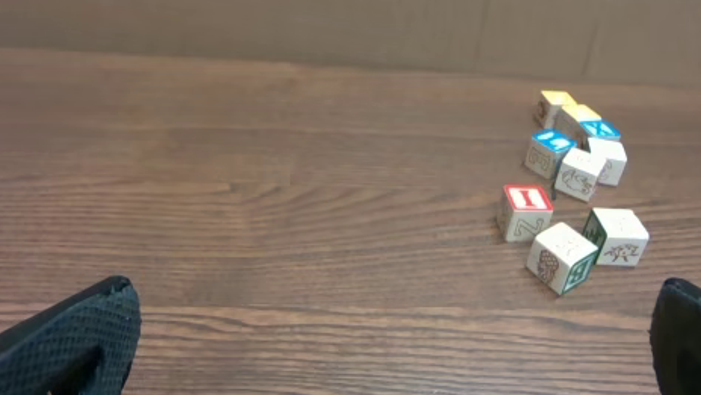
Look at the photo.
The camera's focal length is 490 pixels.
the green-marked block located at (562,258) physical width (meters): 0.043
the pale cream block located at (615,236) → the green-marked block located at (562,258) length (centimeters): 5.1
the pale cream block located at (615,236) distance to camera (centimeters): 33.3
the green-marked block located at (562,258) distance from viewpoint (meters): 0.311
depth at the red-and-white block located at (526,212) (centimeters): 34.8
